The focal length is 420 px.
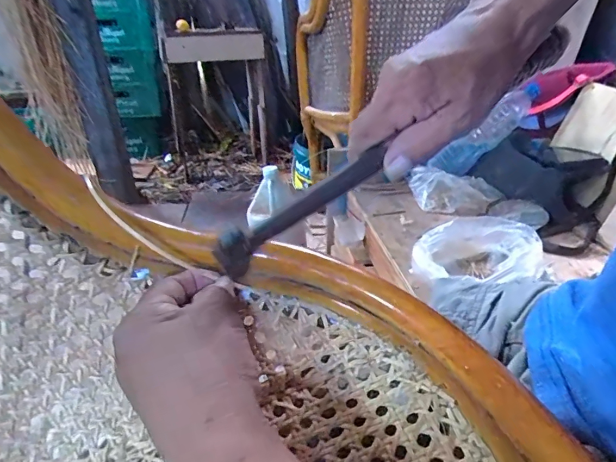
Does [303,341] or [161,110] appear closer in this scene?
[303,341]

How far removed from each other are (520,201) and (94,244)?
2.442 feet

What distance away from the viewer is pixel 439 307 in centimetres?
38.6

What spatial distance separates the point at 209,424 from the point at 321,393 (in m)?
0.091

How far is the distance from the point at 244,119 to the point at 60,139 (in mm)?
1537

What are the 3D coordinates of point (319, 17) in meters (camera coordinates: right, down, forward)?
(0.028, -0.493, 0.976)

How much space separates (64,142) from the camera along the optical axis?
1.440m

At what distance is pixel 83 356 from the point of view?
26.7 centimetres

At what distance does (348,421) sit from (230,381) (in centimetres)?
7.7

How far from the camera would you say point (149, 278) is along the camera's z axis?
0.916ft

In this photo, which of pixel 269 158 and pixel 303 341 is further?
pixel 269 158

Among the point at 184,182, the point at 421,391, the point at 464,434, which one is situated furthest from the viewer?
the point at 184,182

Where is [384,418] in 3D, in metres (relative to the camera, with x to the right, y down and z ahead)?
(0.040, 0.098, 0.221)

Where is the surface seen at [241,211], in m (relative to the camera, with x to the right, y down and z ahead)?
(-0.265, -0.079, 1.677)

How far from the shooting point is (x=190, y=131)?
2810 millimetres

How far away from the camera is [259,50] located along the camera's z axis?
2263 mm

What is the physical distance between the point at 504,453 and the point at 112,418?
0.221 metres

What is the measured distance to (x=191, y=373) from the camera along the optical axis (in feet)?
0.606

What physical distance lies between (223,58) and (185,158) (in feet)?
2.254

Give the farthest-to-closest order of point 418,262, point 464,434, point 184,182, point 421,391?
point 184,182 > point 418,262 > point 421,391 > point 464,434

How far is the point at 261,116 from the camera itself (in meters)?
2.494

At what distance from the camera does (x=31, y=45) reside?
3.883 feet

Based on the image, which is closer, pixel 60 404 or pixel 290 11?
pixel 60 404
